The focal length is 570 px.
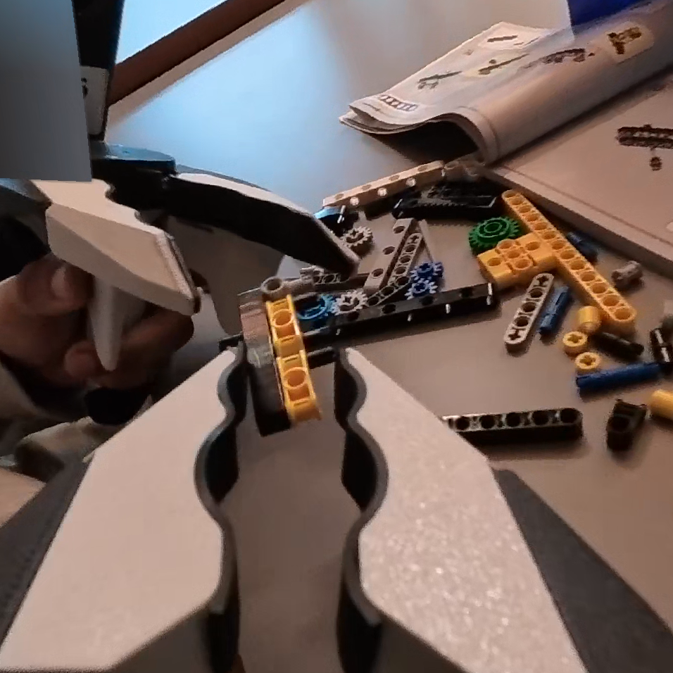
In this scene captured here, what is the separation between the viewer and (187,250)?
244 millimetres

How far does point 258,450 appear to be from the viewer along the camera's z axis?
0.224 meters

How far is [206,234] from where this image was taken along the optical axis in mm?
234

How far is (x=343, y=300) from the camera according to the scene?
26.4cm

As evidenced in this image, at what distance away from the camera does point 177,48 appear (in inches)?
29.73

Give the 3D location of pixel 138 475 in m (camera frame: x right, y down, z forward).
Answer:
(-0.032, 0.023, 0.087)

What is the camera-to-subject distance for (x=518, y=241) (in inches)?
9.98

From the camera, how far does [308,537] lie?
0.186 metres

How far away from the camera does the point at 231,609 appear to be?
7.0 cm

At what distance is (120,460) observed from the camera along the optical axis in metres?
0.090

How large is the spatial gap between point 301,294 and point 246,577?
0.442 feet

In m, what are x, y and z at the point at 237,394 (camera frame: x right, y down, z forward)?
(-0.022, 0.013, 0.119)

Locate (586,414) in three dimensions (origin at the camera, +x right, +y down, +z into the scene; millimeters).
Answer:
(79, 26, 188)
